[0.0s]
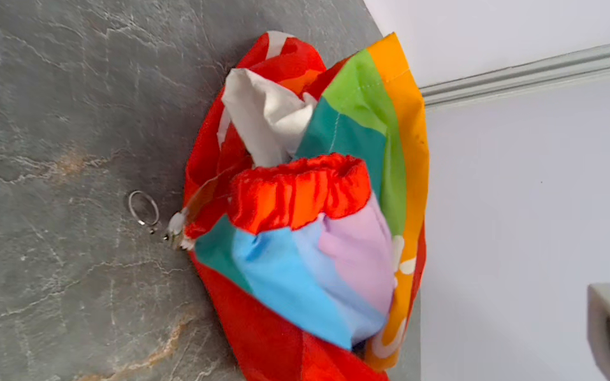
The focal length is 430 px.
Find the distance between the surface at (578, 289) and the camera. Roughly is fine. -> Roughly 743 mm from the viewpoint.
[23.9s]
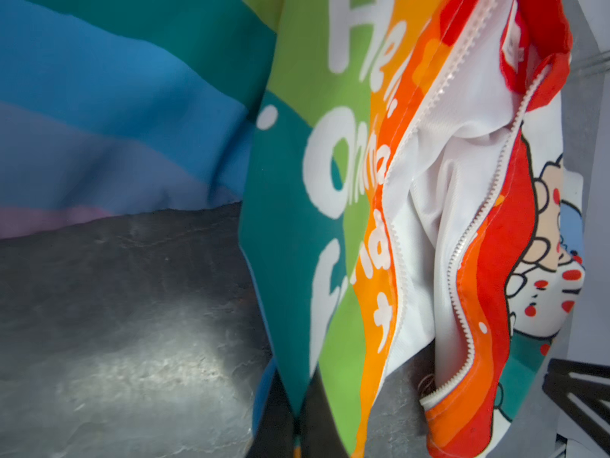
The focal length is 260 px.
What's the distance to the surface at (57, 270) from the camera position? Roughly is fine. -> Around 104 mm.
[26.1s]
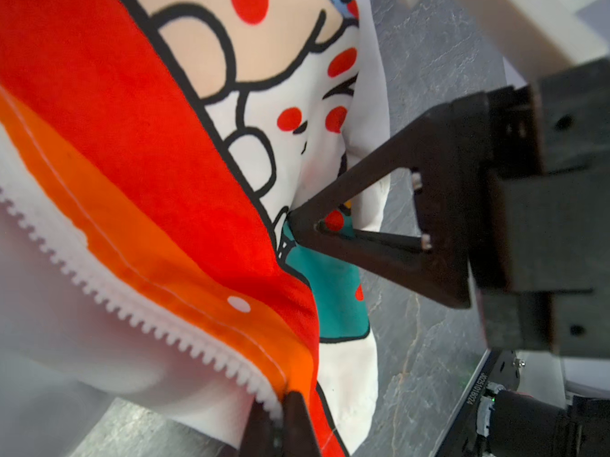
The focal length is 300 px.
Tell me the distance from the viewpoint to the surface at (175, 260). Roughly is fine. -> Approximately 96 mm.
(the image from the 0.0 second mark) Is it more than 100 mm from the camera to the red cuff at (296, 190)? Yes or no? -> yes
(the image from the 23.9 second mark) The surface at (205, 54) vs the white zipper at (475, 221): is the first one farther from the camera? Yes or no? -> no
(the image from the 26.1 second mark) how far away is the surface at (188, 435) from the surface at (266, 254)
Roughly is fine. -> Just about 86 mm.
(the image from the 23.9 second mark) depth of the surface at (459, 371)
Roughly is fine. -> Approximately 221 mm.
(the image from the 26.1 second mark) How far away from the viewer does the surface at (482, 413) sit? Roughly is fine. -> I'd say 320 mm.
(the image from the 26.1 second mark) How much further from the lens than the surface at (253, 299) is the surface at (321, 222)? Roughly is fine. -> My estimate is 34 mm.
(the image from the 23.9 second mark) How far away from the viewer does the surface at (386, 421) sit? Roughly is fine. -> About 230 mm.
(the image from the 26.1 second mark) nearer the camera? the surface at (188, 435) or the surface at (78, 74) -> Going with the surface at (78, 74).
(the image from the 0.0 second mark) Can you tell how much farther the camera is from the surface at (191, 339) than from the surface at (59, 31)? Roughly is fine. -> Roughly 62 mm.
